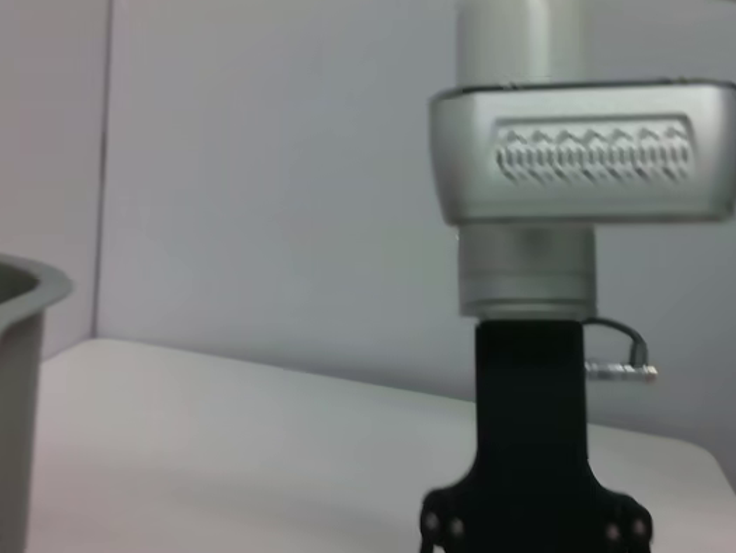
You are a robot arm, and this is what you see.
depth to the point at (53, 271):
0.291 m.
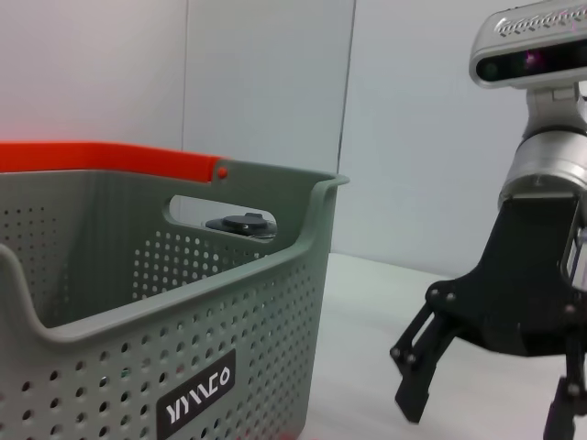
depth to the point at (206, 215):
0.668 m.
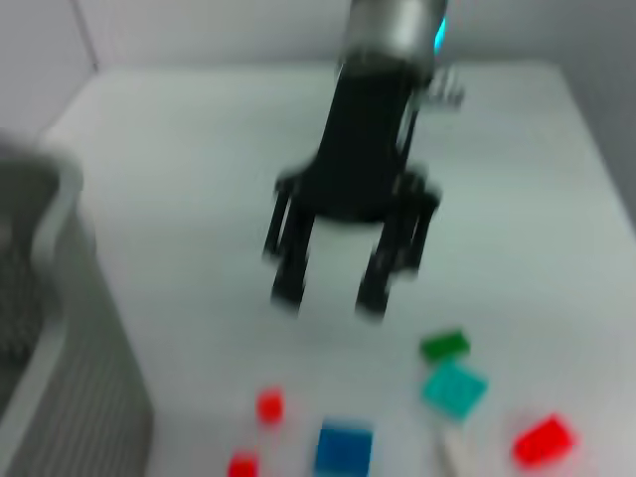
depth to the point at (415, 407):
0.392 m.
